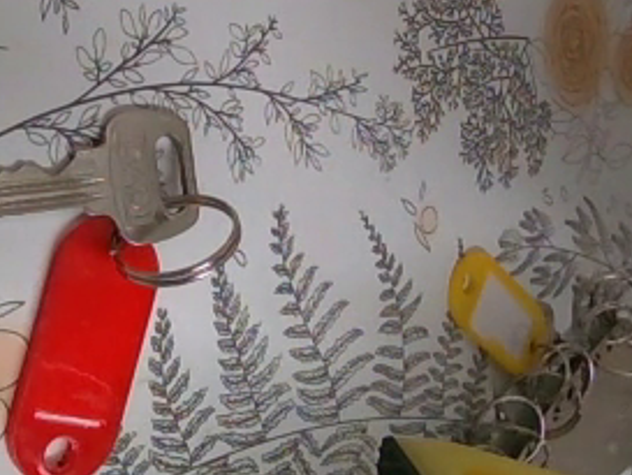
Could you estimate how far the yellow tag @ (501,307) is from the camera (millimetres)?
272
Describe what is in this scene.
A metal key with a plastic tag lies on the left of a pale surface decorated with drawings of plants. Another tag with a blank-looking label is on the right, near a cluster of metal rings at the edge of the view.
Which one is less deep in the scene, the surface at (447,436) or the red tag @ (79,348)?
red tag @ (79,348)
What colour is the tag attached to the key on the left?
Bright red
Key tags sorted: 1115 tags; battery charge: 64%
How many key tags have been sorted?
1115 tags have been sorted.
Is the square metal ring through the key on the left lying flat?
The ring through that key isn't square; it's round.
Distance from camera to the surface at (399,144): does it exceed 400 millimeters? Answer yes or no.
No
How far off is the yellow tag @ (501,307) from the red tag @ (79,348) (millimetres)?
147
